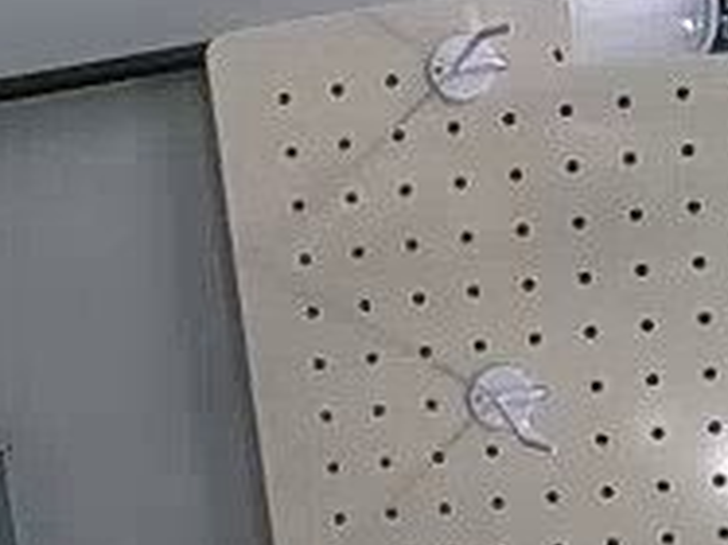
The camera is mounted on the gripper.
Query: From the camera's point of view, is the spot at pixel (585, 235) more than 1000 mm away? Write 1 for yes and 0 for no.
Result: 0
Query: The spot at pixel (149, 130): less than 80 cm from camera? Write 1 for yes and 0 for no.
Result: 1
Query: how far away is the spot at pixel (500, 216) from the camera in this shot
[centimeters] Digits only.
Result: 45.7
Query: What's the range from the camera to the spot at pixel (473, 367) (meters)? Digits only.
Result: 0.459
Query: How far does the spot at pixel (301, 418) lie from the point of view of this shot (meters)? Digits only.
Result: 0.463
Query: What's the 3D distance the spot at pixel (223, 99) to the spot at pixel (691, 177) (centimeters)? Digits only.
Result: 24.7
